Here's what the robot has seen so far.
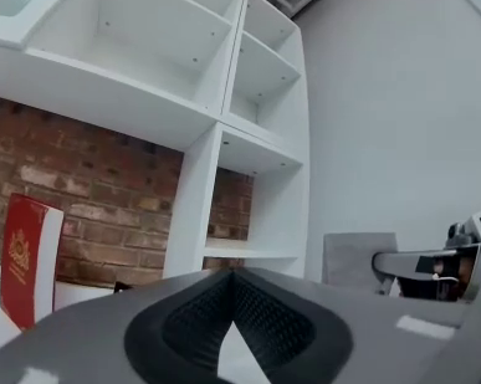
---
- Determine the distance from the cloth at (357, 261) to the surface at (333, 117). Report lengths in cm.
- Roughly 81.5 cm.
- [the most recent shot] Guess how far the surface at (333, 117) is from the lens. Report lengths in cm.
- Roughly 82.6 cm.
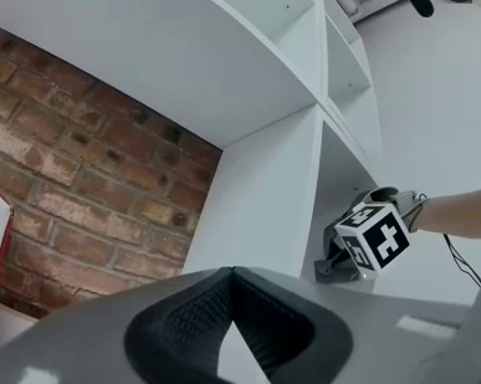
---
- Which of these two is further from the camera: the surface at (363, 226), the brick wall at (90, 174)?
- The brick wall at (90, 174).
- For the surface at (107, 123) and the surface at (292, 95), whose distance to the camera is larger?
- The surface at (107, 123).
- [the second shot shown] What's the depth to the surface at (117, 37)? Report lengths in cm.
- Roughly 16.9 cm.
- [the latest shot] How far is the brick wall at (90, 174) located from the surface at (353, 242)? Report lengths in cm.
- Roughly 45.2 cm.
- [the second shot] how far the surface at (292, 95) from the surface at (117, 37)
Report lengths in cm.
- Roughly 24.1 cm.
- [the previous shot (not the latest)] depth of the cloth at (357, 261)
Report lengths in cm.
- Roughly 22.4 cm.
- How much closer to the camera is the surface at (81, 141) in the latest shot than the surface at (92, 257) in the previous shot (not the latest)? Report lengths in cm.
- 15.1 cm.
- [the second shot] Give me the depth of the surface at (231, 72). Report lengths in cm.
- Roughly 20.0 cm.
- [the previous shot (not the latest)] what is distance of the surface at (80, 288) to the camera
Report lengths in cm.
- Roughly 37.0 cm.
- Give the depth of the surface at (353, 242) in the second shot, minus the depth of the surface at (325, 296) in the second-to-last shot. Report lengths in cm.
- 15.3 cm.
